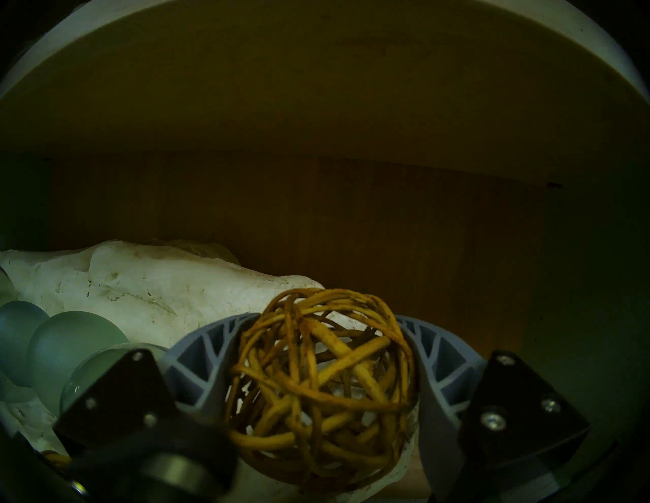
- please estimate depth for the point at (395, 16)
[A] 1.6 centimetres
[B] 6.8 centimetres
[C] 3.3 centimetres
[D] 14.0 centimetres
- B
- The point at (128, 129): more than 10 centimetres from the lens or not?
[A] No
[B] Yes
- B
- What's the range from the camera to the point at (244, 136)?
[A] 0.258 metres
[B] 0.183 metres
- A
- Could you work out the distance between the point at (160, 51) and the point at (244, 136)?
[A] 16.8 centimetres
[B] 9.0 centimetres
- A
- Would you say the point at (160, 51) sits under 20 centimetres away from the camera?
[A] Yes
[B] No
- A
